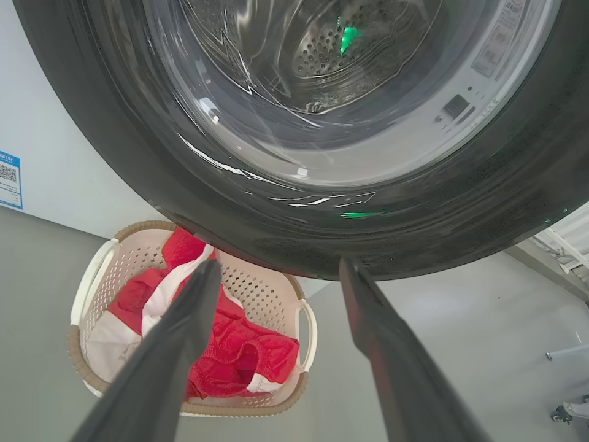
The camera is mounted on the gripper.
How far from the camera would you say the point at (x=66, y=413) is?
34.4cm

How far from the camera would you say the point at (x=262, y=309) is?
56.8cm

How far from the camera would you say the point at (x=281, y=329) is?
52.4cm

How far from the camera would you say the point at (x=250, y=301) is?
56.7cm

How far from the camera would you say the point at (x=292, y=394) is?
40.1cm

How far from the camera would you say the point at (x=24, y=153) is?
35.2cm

